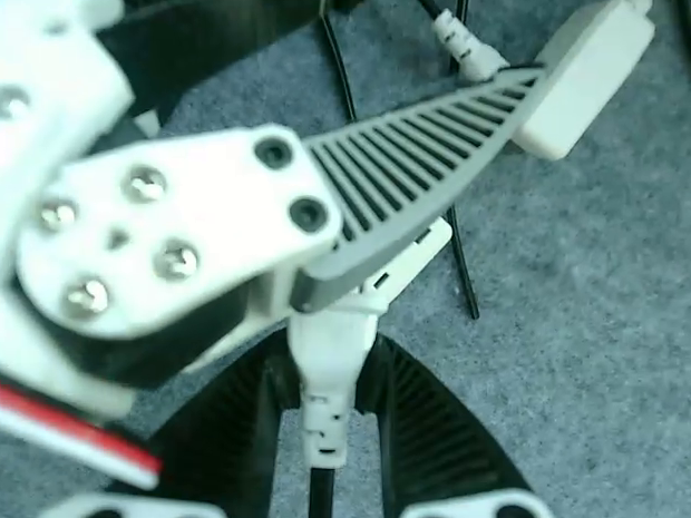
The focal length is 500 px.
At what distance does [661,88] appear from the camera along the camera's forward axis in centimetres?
18.1

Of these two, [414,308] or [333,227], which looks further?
[414,308]

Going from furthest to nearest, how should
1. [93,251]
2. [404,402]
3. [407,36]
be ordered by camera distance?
1. [407,36]
2. [404,402]
3. [93,251]

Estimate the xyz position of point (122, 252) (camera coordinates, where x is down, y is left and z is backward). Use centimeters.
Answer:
(-0.1, 2.3, -5.4)

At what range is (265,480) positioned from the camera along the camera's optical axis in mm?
90

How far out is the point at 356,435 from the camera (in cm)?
21.4

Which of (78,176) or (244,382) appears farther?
(244,382)

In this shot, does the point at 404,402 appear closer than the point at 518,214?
Yes

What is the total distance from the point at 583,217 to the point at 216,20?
15.7cm

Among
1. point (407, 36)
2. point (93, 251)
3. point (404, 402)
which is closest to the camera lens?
point (93, 251)

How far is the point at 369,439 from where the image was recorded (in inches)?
8.41

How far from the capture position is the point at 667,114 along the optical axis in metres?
0.183

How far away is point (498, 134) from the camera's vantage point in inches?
3.18

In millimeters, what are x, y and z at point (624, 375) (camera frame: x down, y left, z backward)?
(49, -116, -207)

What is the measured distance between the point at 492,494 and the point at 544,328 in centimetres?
13.6

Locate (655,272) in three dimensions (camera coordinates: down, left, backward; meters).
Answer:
(0.005, -0.123, -0.197)

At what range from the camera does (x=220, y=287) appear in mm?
58

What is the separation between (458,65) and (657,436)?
0.177 metres

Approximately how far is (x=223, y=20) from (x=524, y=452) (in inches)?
8.03

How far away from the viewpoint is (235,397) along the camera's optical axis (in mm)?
104

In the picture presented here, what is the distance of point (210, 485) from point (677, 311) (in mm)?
197

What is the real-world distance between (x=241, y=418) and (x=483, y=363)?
13.3 cm

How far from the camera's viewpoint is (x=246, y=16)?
0.298 feet
